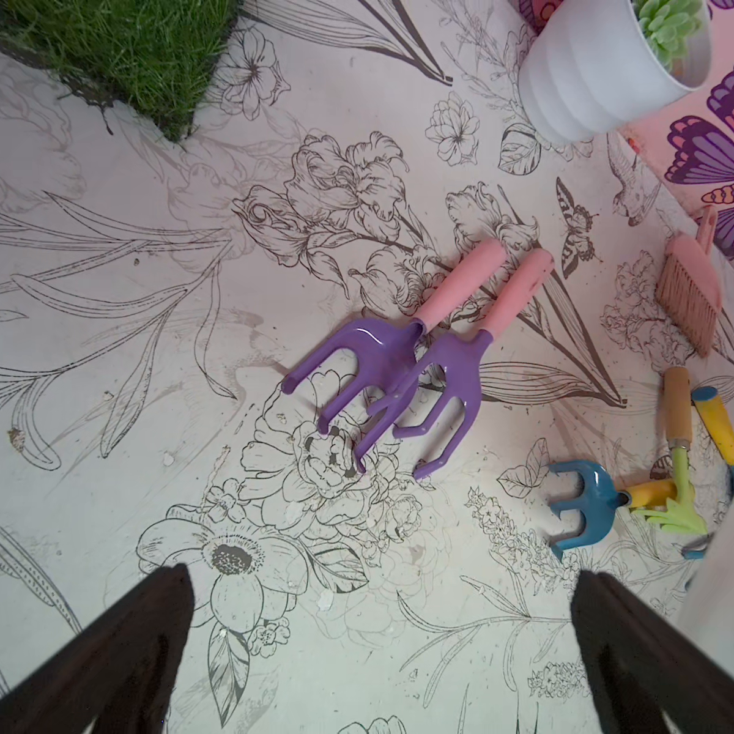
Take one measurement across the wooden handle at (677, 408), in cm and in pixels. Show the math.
Real span ≈ 8.1 cm
Edge pixels: (675, 367), (679, 444)
Span in pixels = √((679 − 675)² + (444 − 367)²) = 77 px
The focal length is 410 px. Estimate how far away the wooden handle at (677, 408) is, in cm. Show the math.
Distance from the camera = focal length × real span / span in pixels = 410 × 8.1 / 77 = 43.1 cm
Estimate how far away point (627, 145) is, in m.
0.478
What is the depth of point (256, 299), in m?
0.263
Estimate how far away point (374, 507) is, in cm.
28.5
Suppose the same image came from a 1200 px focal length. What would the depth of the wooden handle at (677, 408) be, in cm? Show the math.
Distance from the camera = focal length × real span / span in pixels = 1200 × 8.1 / 77 = 126.2 cm
